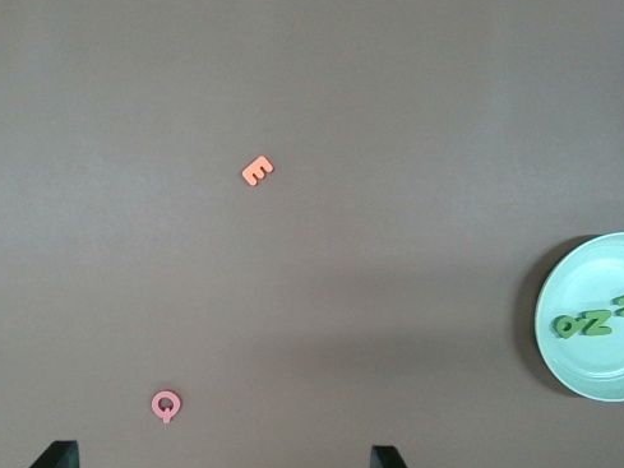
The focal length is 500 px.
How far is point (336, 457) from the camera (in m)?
0.599
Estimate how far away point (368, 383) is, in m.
0.591
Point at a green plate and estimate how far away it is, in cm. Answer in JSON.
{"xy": [614, 366], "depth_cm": 59.1}
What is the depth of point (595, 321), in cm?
58.2
